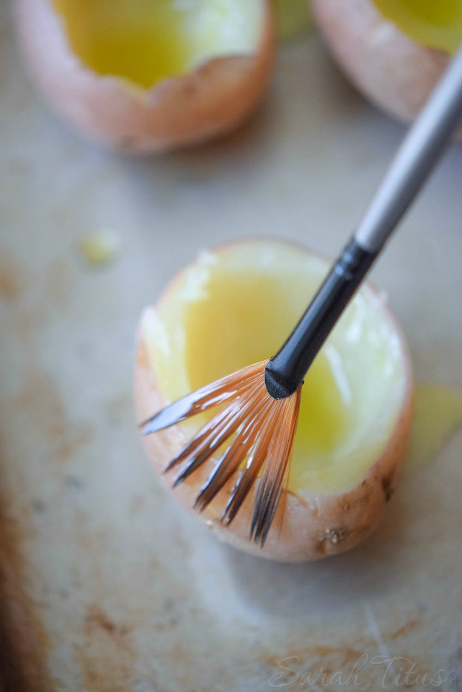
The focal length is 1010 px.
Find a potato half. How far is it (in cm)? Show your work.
Position in the image: (331, 392)
Edge pixels: (199, 257), (370, 531)
Span in pixels = sqrt((370 - 199)^2 + (531 - 257)^2) = 323 px
Real span ≈ 5.6 cm
Depth = focal length * real span / span in pixels = 1010 * 5.6 / 323 = 17.5 cm
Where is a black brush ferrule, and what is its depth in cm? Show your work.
Position in the image: (317, 321)
Edge pixels: (271, 396), (363, 247)
Span in pixels = sqrt((363 - 271)^2 + (396 - 247)^2) = 175 px
Real span ≈ 2.6 cm
Depth = focal length * real span / span in pixels = 1010 * 2.6 / 175 = 15.0 cm
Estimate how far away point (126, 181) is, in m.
0.22
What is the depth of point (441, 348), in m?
0.20
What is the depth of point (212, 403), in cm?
16.0
